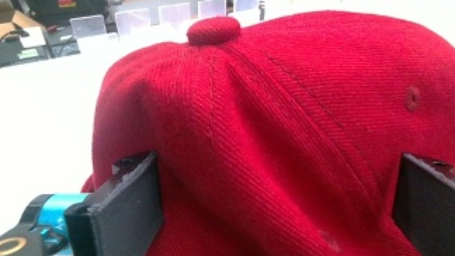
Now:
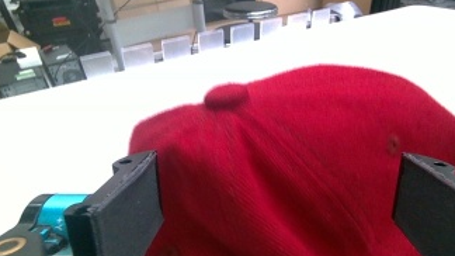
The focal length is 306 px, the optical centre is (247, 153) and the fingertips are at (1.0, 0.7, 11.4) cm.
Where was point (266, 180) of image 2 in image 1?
[256, 128]
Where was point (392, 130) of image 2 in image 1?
[412, 82]
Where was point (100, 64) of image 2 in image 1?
[90, 25]
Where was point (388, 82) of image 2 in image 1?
[408, 29]
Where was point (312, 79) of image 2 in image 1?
[319, 20]
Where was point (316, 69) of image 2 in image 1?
[324, 13]
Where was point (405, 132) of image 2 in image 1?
[427, 87]
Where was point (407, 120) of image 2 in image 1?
[431, 73]
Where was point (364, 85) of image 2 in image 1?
[380, 30]
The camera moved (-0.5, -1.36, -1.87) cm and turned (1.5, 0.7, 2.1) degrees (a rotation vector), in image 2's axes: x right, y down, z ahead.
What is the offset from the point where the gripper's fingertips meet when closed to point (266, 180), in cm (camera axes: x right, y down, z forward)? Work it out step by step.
In image 1: (256, 128)
Lens distortion: small
With the camera's turn undone = (256, 128) rotated by (-1.5, -0.7, -2.1) degrees = (251, 136)
Parallax in y = 136 − 180 = -44 px
Pixels from centre = 136 − 153 = -17 px
Depth = (focal length × move down − pixels from centre × move ahead) ÷ parallax = (306 × (-1.36) − (-17) × (-1.87)) ÷ (-44) = (-416.16 − 31.79) ÷ (-44) = -447.95 ÷ (-44) = 10.2 cm
Right of the camera = (x − centre x) × depth ÷ focal length = (266 − 247) × 10.2 ÷ 306 = 0.6 cm
Down from the camera = (y − centre y) × depth ÷ focal length = (180 − 153) × 10.2 ÷ 306 = 0.9 cm
From the fingertips = (right, down, depth) − fingertips = (0.6, 0.9, 10.2) − (1.0, 0.7, 11.4) = (-0.4, 0.2, -1.2) cm
Is that point where the fingertips would close? yes
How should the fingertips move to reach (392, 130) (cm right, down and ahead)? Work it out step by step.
In image 1: (412, 82)
Lens distortion: small
With the camera's turn undone = (412, 82) rotated by (-1.5, -0.7, -2.1) degrees = (404, 85)
Parallax in y = 85 − 130 = -45 px
Pixels from centre = 85 − 153 = -68 px
Depth = (focal length × move down − pixels from centre × move ahead) ÷ parallax = (306 × (-1.36) − (-68) × (-1.87)) ÷ (-45) = (-416.16 − 127.16) ÷ (-45) = -543.32 ÷ (-45) = 12.1 cm
Right of the camera = (x − centre x) × depth ÷ focal length = (392 − 247) × 12.1 ÷ 306 = 5.7 cm
Down from the camera = (y − centre y) × depth ÷ focal length = (130 − 153) × 12.1 ÷ 306 = -0.9 cm
From the fingertips = (right, down, depth) − fingertips = (5.7, -0.9, 12.1) − (1.0, 0.7, 11.4) = (4.7, -1.6, 0.7) cm
Is that point where the fingertips would close? maybe
